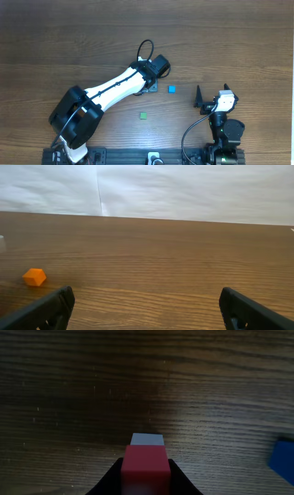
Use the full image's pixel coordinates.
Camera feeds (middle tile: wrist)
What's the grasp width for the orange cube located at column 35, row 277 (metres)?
0.043 m.

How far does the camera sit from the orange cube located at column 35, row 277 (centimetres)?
31.2 cm.

